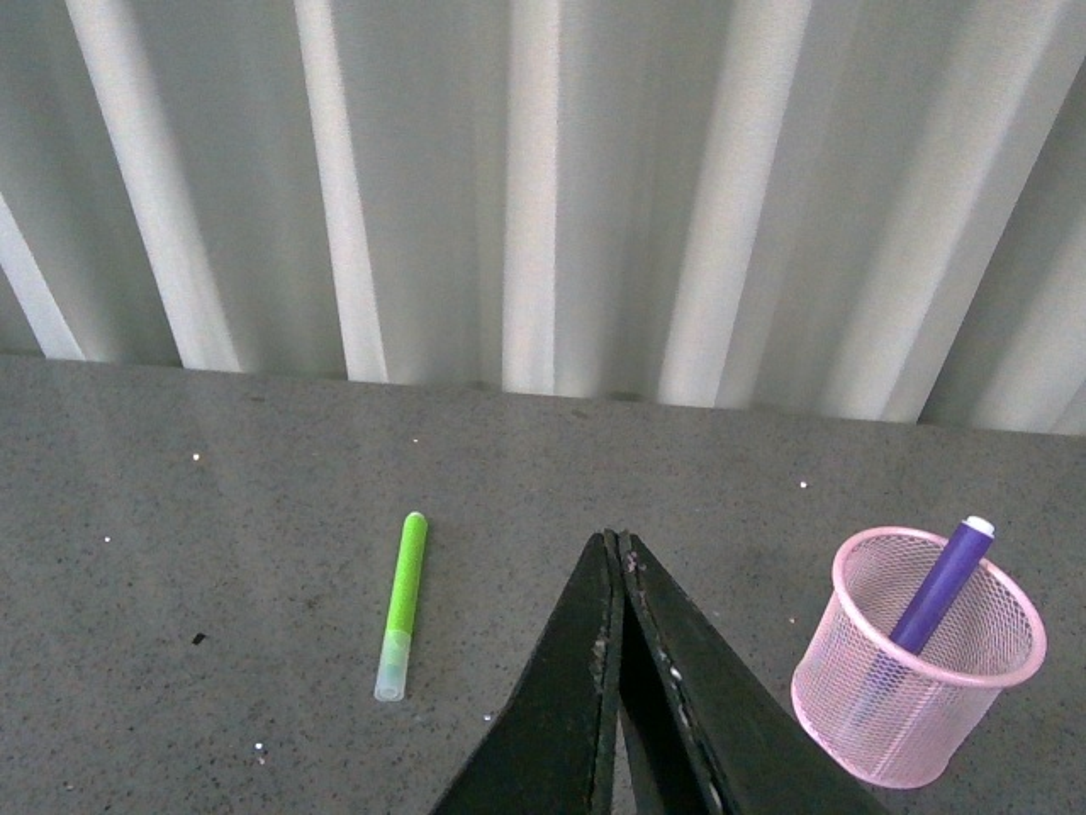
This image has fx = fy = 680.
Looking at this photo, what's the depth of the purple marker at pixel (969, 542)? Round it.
32 centimeters.
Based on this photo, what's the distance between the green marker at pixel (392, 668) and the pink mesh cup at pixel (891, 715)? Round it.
25 centimeters.
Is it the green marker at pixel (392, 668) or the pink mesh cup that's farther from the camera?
The green marker.
